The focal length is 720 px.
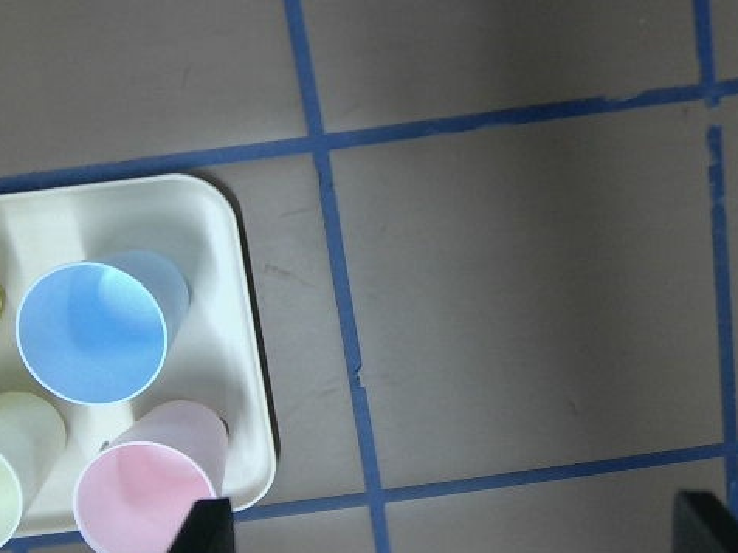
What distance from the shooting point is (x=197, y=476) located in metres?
0.414

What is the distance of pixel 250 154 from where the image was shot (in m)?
0.416

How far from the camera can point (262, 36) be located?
40.0 centimetres

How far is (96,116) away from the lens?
1.343 ft

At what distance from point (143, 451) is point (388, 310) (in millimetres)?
161

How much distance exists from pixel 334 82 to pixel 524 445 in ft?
0.849

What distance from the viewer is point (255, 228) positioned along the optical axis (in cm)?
42.7

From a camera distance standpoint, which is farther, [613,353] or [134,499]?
[613,353]

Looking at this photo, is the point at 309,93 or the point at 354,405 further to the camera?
the point at 354,405

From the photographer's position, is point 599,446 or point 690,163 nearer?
point 690,163

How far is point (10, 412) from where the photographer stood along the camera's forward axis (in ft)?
1.349

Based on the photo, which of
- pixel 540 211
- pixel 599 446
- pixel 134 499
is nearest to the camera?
pixel 134 499

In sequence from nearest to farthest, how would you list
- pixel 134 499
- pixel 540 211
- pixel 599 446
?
pixel 134 499 < pixel 540 211 < pixel 599 446

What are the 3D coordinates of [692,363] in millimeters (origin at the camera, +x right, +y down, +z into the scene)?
(207, 56, 454)

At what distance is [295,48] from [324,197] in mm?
86

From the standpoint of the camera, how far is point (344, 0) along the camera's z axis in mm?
396

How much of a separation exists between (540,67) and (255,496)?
0.318m

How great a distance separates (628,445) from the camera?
18.42 inches

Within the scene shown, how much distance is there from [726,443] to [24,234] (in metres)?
0.457

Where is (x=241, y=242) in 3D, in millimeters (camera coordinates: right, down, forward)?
(-75, -20, 425)

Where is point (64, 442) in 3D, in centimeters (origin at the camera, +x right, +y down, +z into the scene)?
(-18.4, 10.0, 44.6)

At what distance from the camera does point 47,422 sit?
42.9 cm

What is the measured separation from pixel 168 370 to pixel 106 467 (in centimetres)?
7.9
